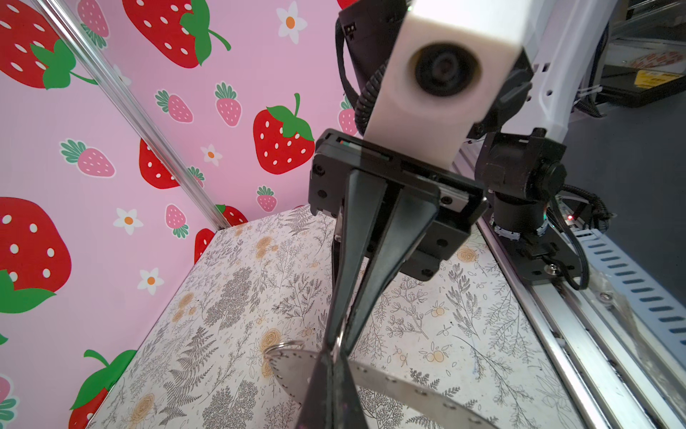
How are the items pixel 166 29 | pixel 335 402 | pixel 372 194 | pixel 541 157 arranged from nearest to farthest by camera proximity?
pixel 335 402
pixel 372 194
pixel 541 157
pixel 166 29

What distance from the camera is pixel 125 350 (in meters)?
0.522

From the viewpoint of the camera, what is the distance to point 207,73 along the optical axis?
576mm

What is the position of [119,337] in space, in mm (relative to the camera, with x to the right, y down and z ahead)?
(-464, 226, 519)

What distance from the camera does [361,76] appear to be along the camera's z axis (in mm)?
176

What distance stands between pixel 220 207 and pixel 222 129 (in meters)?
0.264

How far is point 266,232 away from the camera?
0.670m

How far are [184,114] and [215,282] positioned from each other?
42.6 cm

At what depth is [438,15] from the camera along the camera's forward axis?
61 millimetres

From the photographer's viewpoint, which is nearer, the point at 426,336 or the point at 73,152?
the point at 426,336

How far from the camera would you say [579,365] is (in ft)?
0.799

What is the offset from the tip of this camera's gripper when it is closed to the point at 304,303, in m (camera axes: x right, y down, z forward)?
(-0.050, 0.081, 0.341)

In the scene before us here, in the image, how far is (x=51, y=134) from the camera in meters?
0.489

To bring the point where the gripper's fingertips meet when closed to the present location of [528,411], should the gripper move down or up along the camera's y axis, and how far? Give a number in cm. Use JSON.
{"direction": "down", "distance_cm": 11.9}

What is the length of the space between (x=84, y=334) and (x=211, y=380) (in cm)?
30.2

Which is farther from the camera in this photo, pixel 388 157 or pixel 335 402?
pixel 388 157

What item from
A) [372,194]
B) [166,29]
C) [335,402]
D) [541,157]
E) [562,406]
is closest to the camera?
[335,402]

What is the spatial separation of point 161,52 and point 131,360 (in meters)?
0.658

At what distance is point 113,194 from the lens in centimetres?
56.9

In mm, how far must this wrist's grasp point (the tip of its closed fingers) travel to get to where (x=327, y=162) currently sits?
92

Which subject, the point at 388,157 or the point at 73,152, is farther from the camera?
the point at 73,152

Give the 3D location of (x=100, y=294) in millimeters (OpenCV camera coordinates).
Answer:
(-492, 136, 506)

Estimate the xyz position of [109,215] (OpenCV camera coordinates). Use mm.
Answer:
(-516, -23, 553)

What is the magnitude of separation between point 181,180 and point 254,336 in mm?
553

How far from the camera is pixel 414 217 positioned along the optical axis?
0.117 meters

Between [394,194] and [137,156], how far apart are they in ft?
2.529

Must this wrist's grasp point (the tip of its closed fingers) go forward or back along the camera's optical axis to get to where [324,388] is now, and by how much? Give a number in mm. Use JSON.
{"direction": "back", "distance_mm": 22}
